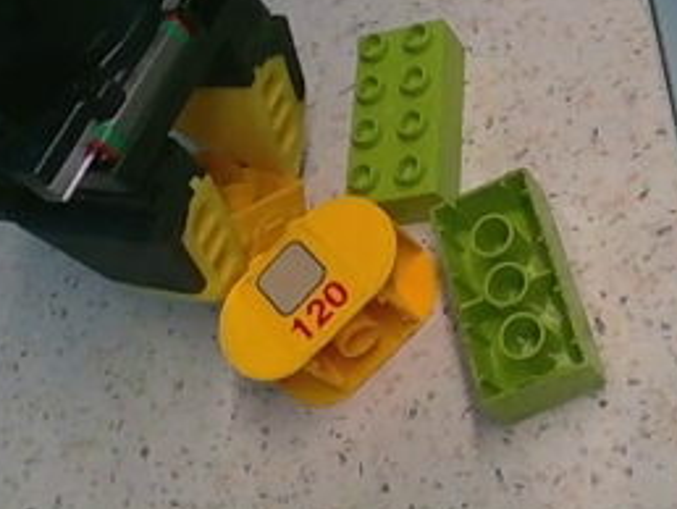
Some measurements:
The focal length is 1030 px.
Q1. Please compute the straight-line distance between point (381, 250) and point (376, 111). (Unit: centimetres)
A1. 5.7 centimetres

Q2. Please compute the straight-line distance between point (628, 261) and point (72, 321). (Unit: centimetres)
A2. 20.6 centimetres

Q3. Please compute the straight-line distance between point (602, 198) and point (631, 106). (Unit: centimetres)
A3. 3.2 centimetres

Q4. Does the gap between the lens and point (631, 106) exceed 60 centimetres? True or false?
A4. false

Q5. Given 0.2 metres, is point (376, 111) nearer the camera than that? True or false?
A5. false

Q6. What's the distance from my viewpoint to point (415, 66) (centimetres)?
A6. 32.5 centimetres

